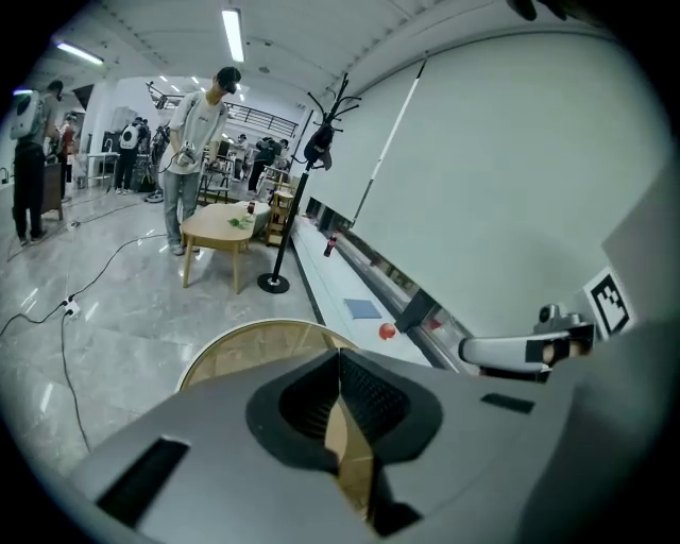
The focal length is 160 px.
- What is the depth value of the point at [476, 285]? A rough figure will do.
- 21 in.
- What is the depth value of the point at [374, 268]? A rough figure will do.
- 53 in.
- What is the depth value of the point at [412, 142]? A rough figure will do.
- 34 in.
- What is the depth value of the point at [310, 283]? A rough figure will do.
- 57 in.
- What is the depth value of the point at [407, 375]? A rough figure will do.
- 3 in.
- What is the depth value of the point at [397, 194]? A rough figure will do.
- 37 in.
